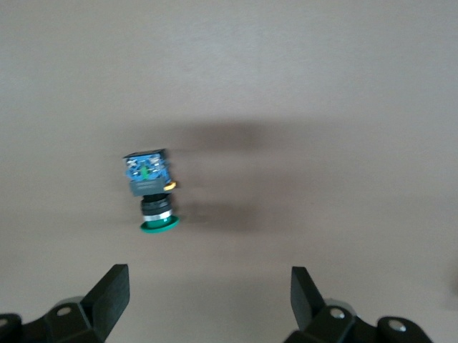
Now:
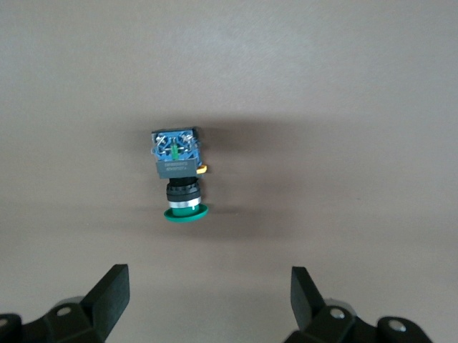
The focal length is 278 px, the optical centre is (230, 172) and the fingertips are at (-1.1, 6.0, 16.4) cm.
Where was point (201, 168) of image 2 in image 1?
[169, 185]
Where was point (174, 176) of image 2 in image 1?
[146, 193]
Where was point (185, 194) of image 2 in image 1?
[157, 208]
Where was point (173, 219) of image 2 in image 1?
[148, 231]
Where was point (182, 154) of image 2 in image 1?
[151, 174]
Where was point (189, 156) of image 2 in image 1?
[158, 175]
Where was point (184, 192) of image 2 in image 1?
[155, 207]
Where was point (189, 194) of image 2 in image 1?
[160, 208]
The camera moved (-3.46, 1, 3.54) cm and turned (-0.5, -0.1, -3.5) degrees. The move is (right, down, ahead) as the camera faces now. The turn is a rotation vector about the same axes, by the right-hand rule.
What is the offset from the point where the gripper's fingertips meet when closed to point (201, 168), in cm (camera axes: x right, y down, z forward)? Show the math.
Same point in image 1: (169, 185)
Lens distortion: small
Without the rotation = (169, 185) rotated by (0.5, 0.1, 3.5) degrees = (169, 179)
Disparity in x = 169 − 201 = -32 px
Pixels from centre = 169 − 230 = -61 px
Depth = (focal length × move right − pixels from centre × move ahead) / disparity = (278 × (-3.46) − (-61) × 3.54) / (-32) = (-961.88 − (-215.94)) / (-32) = -745.94 / (-32) = 23.3 cm
Right of the camera = (x − centre x) × depth / focal length = (201 − 230) × 23.3 / 278 = -2.4 cm
Down from the camera = (y − centre y) × depth / focal length = (168 − 172) × 23.3 / 278 = -0.3 cm
From the fingertips = (right, down, depth) − fingertips = (-2.4, -0.3, 23.3) − (-1.1, 6.0, 16.4) = (-1.3, -6.3, 6.9) cm
Between the fingers? no
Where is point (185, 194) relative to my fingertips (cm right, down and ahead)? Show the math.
Same point in image 1: (157, 208)
Lens distortion: small
Without the rotation = (157, 208) rotated by (0.5, 0.1, 3.5) degrees = (156, 201)
Disparity in x = 156 − 185 = -29 px
Pixels from centre = 156 − 230 = -74 px
Depth = (focal length × move right − pixels from centre × move ahead) / disparity = (278 × (-3.46) − (-74) × 3.54) / (-29) = (-961.88 − (-261.96)) / (-29) = -699.92 / (-29) = 24.1 cm
Right of the camera = (x − centre x) × depth / focal length = (185 − 230) × 24.1 / 278 = -3.9 cm
Down from the camera = (y − centre y) × depth / focal length = (194 − 172) × 24.1 / 278 = 1.9 cm
From the fingertips = (right, down, depth) − fingertips = (-3.9, 1.9, 24.1) − (-1.1, 6.0, 16.4) = (-2.8, -4.1, 7.7) cm
Between the fingers? no
